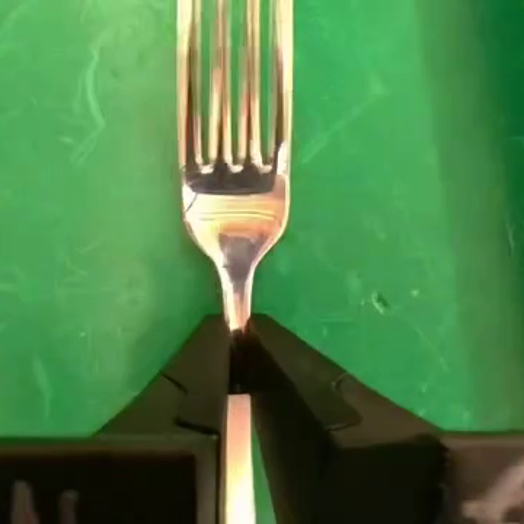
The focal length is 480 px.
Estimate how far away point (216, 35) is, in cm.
11.1
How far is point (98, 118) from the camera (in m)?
0.116
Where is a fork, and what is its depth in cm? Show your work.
Location: (235, 181)
Edges: (179, 166), (288, 166)
Span in pixels = 288 - 179 = 109 px
Actual span ≈ 2.5 cm
Depth = focal length · actual span / span in pixels = 480 · 2.5 / 109 = 11.0 cm
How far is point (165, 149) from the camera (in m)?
0.115
